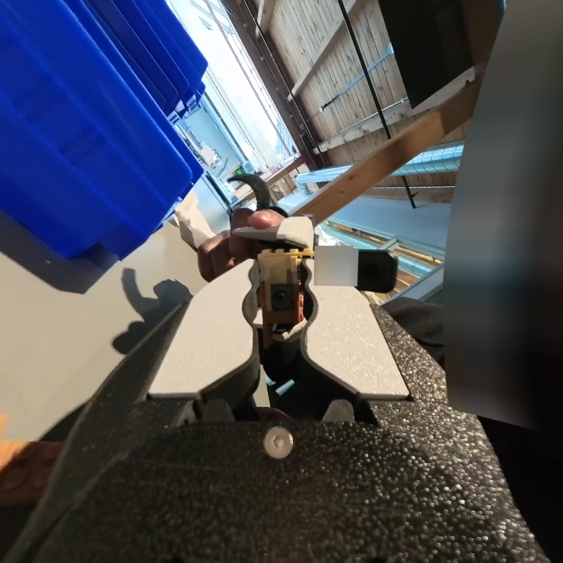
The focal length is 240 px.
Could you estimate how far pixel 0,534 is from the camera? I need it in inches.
2.8
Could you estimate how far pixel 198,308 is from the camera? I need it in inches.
3.5
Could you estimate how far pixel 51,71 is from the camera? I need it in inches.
4.5
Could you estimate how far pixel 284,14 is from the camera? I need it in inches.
161.9
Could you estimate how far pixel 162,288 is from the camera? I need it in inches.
9.7
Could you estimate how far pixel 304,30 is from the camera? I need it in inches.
154.4
